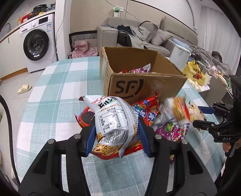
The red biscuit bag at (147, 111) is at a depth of 0.209 meters.
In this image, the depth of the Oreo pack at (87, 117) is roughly 0.199 meters.
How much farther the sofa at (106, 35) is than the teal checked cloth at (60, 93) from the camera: 0.803 meters.
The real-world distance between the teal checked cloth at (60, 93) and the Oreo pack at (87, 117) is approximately 0.164 meters.
